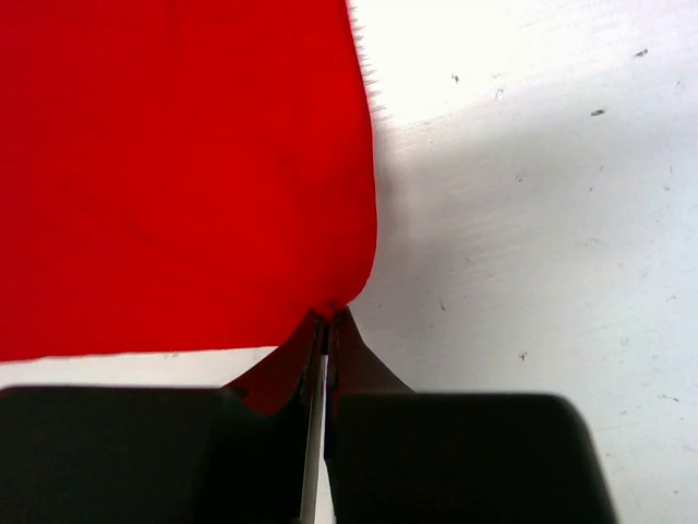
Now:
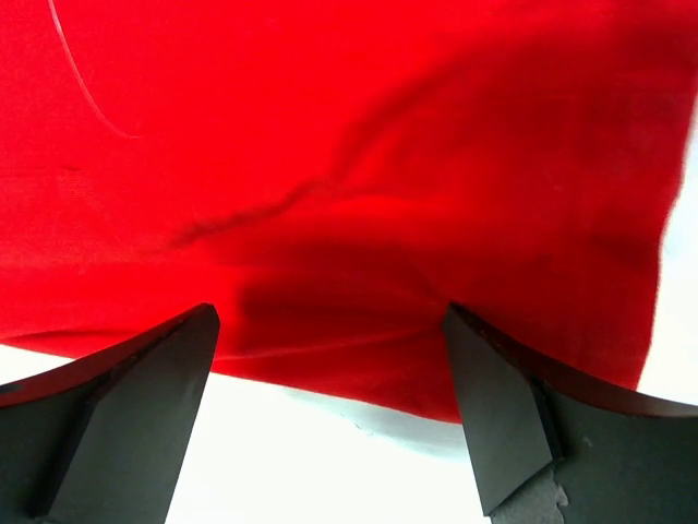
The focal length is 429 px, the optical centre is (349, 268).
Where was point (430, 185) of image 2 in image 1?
out of view
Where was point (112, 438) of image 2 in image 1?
on the gripper
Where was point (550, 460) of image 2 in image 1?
on the gripper
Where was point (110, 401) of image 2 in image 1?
on the gripper
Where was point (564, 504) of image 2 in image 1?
on the gripper
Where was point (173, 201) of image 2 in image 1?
out of view
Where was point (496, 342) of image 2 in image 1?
on the gripper
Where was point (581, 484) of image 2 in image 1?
on the gripper
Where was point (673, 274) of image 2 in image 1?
out of view
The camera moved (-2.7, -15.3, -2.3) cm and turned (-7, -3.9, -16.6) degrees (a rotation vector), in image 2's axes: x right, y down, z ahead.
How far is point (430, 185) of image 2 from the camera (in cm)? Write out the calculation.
Same point in image 1: out of view, so can't triangulate
Depth by eye ≈ 13.2 cm
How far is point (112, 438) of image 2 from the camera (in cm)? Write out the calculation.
Same point in image 1: it moves with the camera, so can't triangulate
Depth by eye ≈ 8.5 cm
